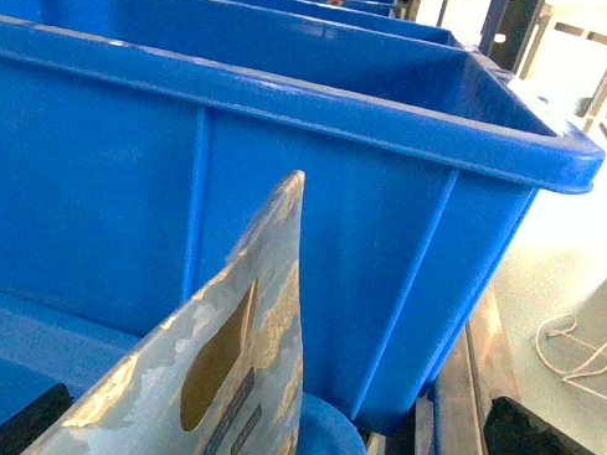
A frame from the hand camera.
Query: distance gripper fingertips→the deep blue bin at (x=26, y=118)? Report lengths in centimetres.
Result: 18.7 centimetres
